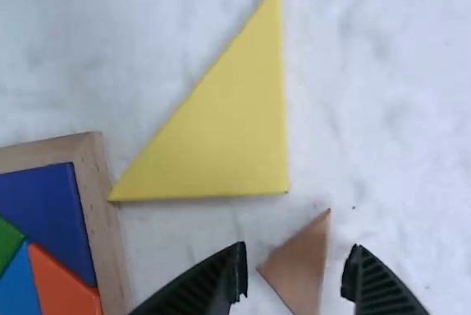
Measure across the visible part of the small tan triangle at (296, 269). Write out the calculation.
Actual span ≈ 2.3 cm
Endpoints: (260, 265), (323, 273)
Span in pixels = √((323 − 260)² + (273 − 265)²) = 64 px
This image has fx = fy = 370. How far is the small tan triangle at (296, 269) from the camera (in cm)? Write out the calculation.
Distance = focal length × actual span ÷ span in pixels = 370 × 2.3 ÷ 64 = 13.3 cm
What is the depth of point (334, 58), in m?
0.13
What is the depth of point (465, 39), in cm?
12.0
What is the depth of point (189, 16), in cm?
13.3
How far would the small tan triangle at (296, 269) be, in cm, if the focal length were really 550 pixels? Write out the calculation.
Distance = focal length × actual span ÷ span in pixels = 550 × 2.3 ÷ 64 = 19.8 cm
